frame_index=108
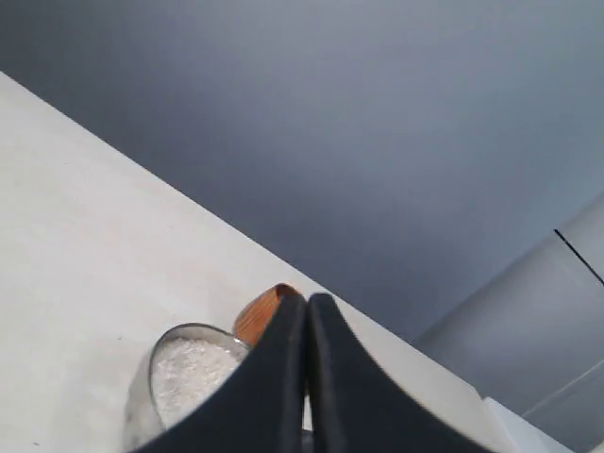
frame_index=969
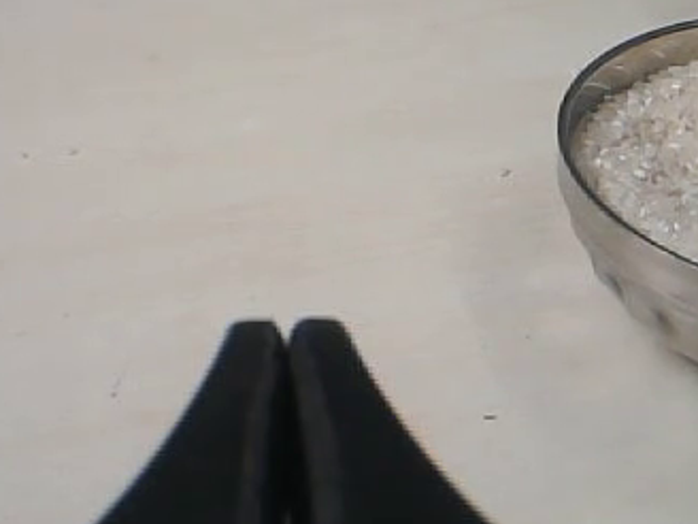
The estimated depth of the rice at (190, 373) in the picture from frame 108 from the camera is 36.6 centimetres.
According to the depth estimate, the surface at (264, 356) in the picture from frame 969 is 10.6 centimetres from the camera.
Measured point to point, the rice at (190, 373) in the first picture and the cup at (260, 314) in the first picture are 13.5 centimetres apart.
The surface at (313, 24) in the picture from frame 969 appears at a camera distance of 51.4 centimetres.
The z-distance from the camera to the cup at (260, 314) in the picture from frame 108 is 49.3 centimetres.
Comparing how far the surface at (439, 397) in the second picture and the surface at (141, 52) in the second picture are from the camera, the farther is the surface at (141, 52) in the second picture.
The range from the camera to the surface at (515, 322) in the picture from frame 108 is 131.4 centimetres.
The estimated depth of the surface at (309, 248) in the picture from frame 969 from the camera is 39.2 centimetres.
